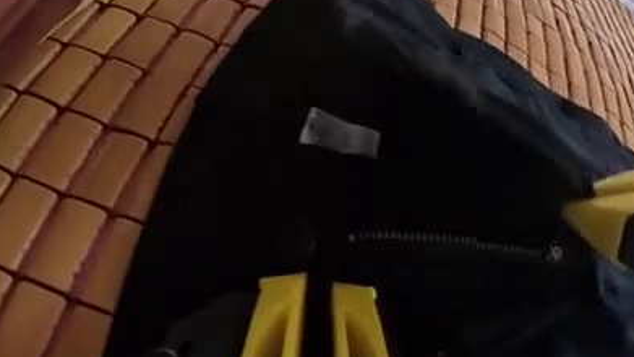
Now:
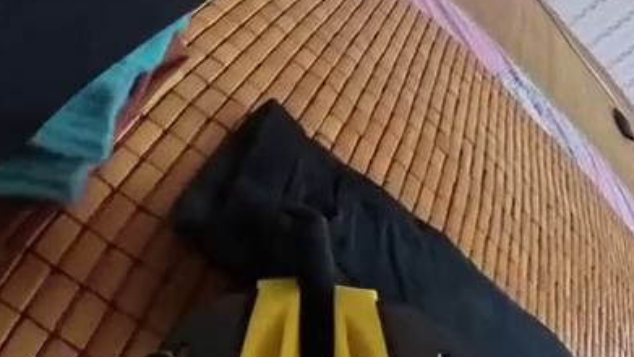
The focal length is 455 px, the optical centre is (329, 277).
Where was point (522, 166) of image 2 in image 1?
[621, 40]
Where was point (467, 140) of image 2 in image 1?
[558, 9]
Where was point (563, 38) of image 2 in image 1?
out of view
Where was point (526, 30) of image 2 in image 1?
out of view
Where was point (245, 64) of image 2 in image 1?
out of view
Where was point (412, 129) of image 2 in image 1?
out of view
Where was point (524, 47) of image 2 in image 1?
out of view
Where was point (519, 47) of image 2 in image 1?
out of view
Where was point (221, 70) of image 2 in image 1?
out of view
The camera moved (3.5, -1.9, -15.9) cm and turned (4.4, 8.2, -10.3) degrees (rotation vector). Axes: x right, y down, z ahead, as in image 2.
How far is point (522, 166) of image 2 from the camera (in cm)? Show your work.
In image 1: (621, 40)
Lens distortion: too large to triangulate
Estimated depth ≈ 72.7 cm
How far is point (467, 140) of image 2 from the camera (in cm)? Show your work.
In image 1: (558, 9)
Lens distortion: too large to triangulate
Estimated depth ≈ 64.2 cm
